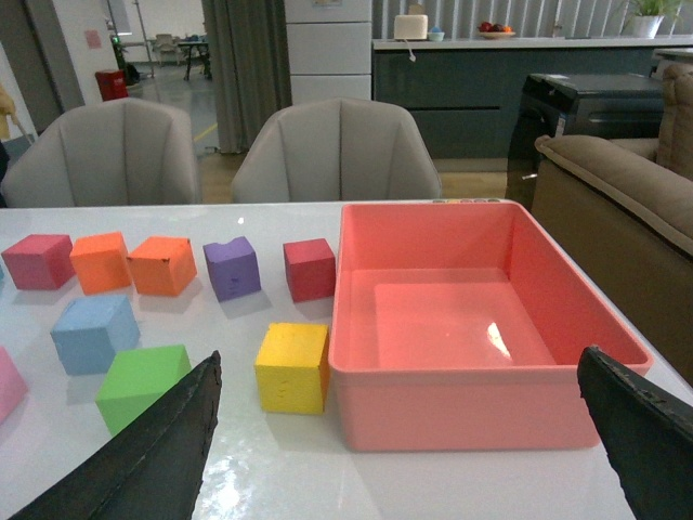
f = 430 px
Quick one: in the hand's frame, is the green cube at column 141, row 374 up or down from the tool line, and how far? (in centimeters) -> The gripper should go 20.2 cm down.
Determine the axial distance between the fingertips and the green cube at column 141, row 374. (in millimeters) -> Around 202 mm to go.
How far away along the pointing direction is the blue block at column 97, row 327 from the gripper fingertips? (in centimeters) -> 26.6 cm ahead.
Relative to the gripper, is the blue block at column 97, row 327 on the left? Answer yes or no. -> yes
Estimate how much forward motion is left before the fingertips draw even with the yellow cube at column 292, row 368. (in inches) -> 8.2 in ahead.
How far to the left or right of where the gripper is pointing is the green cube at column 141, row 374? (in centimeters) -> 19.0 cm left, approximately.
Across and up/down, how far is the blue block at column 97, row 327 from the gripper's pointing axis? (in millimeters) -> Go 261 mm left and 202 mm down.
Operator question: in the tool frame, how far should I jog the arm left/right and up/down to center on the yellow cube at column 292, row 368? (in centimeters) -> You'd move 5.7 cm left and 20.1 cm down.
